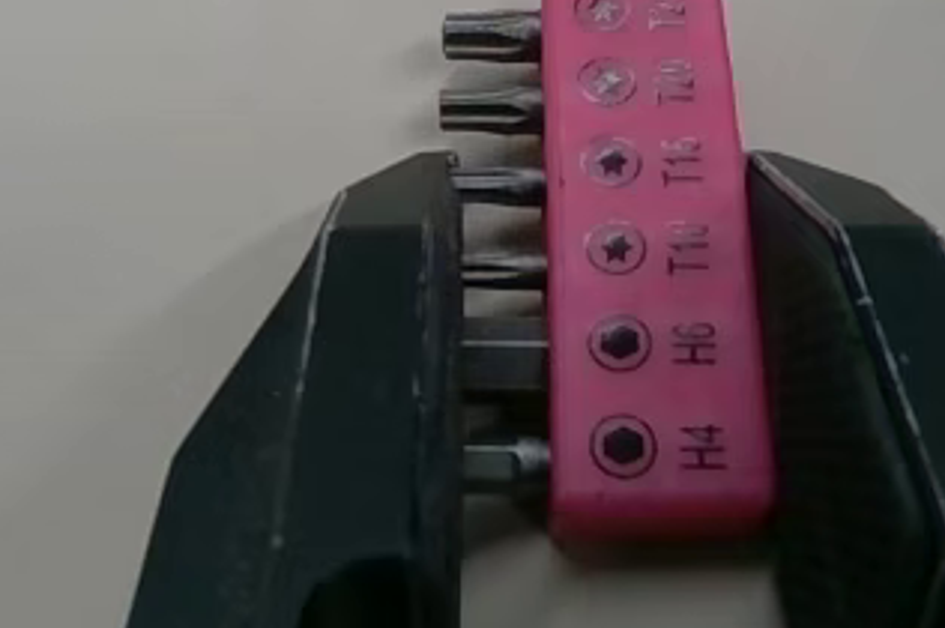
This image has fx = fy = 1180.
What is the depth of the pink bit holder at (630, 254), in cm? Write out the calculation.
True size ≈ 1.5 cm
Edges: (549, 256), (749, 252)
Size in the image = √((749 - 549)² + (256 - 252)²) = 200 px
Distance from the camera = focal length · true size / size in the image = 1180 · 1.5 / 200 = 8.8 cm
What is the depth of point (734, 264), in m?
0.09
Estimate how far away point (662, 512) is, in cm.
8.3
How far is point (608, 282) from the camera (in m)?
0.09
